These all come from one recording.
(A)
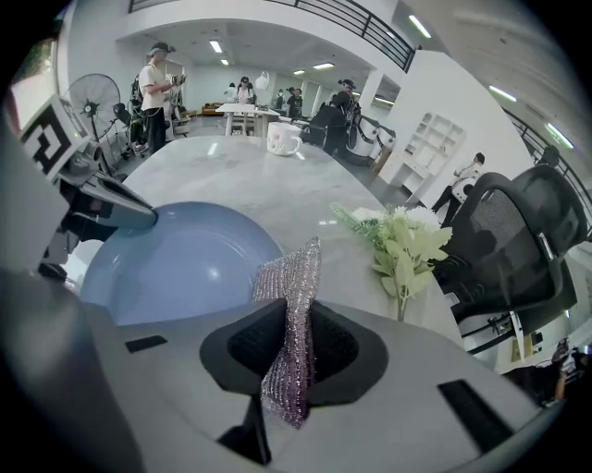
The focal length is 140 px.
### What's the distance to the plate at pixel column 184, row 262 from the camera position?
About 14.2 centimetres

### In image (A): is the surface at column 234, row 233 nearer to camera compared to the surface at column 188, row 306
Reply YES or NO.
NO

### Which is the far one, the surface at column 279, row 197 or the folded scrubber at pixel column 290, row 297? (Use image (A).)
The surface at column 279, row 197

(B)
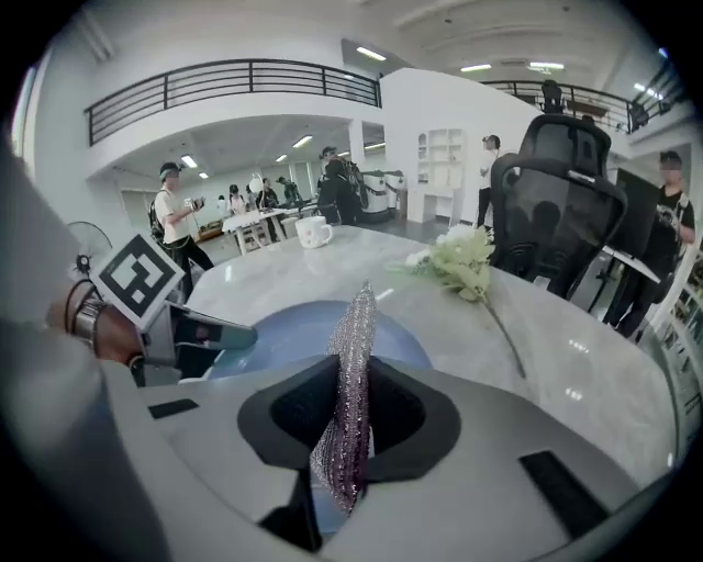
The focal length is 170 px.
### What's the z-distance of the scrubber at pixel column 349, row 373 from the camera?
About 8.9 centimetres

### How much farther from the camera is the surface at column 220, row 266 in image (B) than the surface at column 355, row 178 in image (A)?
7.4 centimetres

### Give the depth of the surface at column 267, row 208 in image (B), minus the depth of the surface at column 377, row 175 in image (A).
-141.2 centimetres

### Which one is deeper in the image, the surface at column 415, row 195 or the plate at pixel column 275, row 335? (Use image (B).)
The surface at column 415, row 195

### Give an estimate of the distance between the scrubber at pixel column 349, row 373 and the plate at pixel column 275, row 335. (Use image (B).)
About 17.7 centimetres

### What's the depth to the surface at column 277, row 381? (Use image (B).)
About 6.5 centimetres

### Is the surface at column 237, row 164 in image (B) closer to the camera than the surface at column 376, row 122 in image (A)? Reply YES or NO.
NO

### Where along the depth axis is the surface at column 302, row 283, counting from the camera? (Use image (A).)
About 10.2 centimetres

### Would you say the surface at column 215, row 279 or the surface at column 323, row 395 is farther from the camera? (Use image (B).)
The surface at column 215, row 279

